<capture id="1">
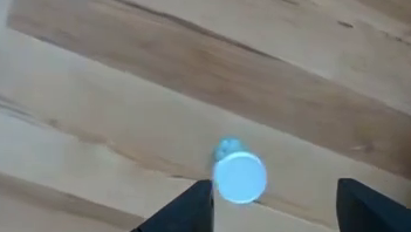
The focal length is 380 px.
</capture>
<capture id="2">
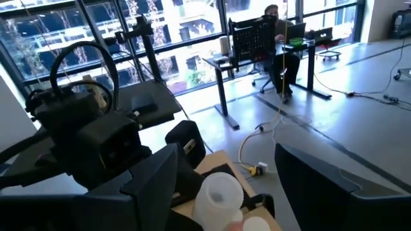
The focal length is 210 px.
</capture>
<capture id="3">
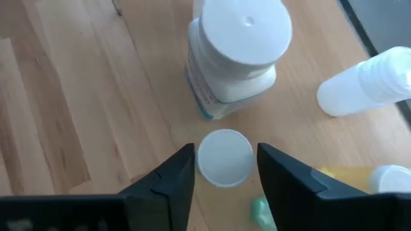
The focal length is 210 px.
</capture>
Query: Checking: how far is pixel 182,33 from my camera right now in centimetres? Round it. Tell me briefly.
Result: Depth: 17 cm.
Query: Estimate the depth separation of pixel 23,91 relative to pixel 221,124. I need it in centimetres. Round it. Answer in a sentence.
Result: Pixel 23,91 sits 12 cm further back.
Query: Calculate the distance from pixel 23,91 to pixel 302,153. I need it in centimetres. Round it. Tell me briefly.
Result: 35 cm
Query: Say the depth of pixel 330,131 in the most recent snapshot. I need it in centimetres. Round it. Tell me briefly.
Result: Depth: 17 cm.
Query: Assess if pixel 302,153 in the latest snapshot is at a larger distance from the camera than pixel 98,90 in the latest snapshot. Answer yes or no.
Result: No
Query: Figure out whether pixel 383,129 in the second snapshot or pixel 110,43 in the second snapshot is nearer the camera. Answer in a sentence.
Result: That's pixel 110,43 in the second snapshot.
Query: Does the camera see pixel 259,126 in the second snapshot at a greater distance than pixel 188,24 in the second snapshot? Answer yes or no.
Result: No
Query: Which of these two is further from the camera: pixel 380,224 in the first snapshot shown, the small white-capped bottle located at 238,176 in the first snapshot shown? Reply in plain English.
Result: The small white-capped bottle located at 238,176 in the first snapshot shown, by depth.
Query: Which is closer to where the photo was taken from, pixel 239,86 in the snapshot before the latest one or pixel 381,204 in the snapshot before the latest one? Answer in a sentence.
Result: Pixel 381,204 in the snapshot before the latest one is nearer.
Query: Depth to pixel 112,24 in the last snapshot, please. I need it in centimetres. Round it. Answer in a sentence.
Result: It's 32 cm away.
